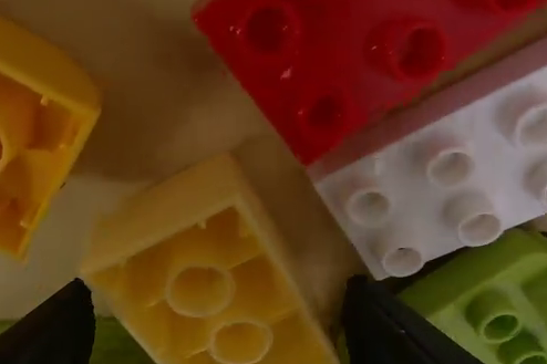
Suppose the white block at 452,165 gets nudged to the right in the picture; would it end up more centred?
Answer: No.
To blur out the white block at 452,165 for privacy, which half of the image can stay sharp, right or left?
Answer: Left.
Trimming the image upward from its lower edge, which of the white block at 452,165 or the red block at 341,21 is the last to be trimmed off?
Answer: The red block.
